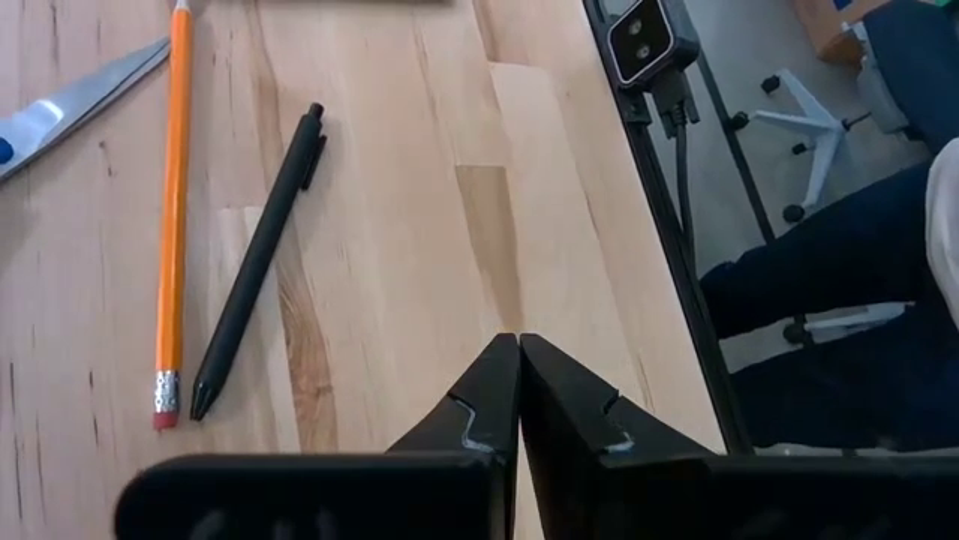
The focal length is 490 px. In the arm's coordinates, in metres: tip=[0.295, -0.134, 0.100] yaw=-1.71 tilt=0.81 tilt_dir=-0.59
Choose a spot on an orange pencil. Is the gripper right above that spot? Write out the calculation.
Orange pencil: pixel (182, 35)
Spot straight below the gripper: (396, 407)
Gap right in the picture ≈ -0.108 m
Gap up in the picture ≈ 0.150 m
Picture right, in the arm's axes = (cos(yaw), sin(yaw)) = (cos(-1.71), sin(-1.71)) = (-0.139, -0.990)
Picture up, in the arm's axes = (-sin(yaw), cos(yaw)) = (0.990, -0.139)
Move = gap right × picture right + gap up × picture up = -0.108 × (-0.139, -0.990) + 0.150 × (0.990, -0.139) = (0.164, 0.086) m
Goal = tip + move = (0.295, -0.134) + (0.164, 0.086) = (0.459, -0.048) m
Distance to move = √(0.164² + 0.086²) = 0.185 m
Lined up (within 0.02 m)? 0.185 ≥ 0.02, so no
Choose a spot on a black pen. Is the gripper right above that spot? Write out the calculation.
Black pen: pixel (304, 152)
Spot straight below the gripper: (396, 407)
Gap right in the picture ≈ -0.051 m
Gap up in the picture ≈ 0.107 m
Picture right, in the arm's axes = (cos(yaw), sin(yaw)) = (cos(-1.71), sin(-1.71)) = (-0.139, -0.990)
Picture up, in the arm's axes = (-sin(yaw), cos(yaw)) = (0.990, -0.139)
Move = gap right × picture right + gap up × picture up = -0.051 × (-0.139, -0.990) + 0.107 × (0.990, -0.139) = (0.113, 0.036) m
Goal = tip + move = (0.295, -0.134) + (0.113, 0.036) = (0.408, -0.098) m
Distance to move = √(0.113² + 0.036²) = 0.119 m
Lined up (within 0.02 m)? 0.119 ≥ 0.02, so no
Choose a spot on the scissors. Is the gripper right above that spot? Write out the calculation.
Scissors: pixel (38, 126)
Spot straight below the gripper: (396, 407)
Gap right in the picture ≈ -0.143 m
Gap up in the picture ≈ 0.094 m
Picture right, in the arm's axes = (cos(yaw), sin(yaw)) = (cos(-1.71), sin(-1.71)) = (-0.139, -0.990)
Picture up, in the arm's axes = (-sin(yaw), cos(yaw)) = (0.990, -0.139)
Move = gap right × picture right + gap up × picture up = -0.143 × (-0.139, -0.990) + 0.094 × (0.990, -0.139) = (0.113, 0.129) m
Goal = tip + move = (0.295, -0.134) + (0.113, 0.129) = (0.408, -0.005) m
Distance to move = √(0.113² + 0.129²) = 0.171 m
Lined up (within 0.02 m)? 0.171 ≥ 0.02, so no
